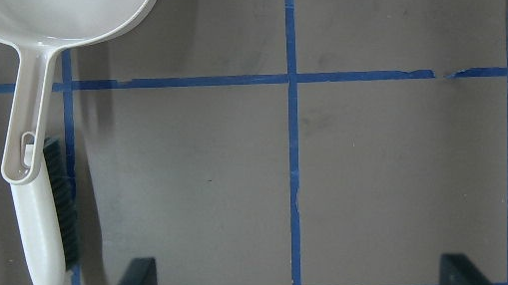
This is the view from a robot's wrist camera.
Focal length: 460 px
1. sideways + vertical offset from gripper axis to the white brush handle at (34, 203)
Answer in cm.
left by 23.7 centimetres; down by 7.2 centimetres
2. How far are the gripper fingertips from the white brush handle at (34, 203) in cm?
about 38.1 centimetres
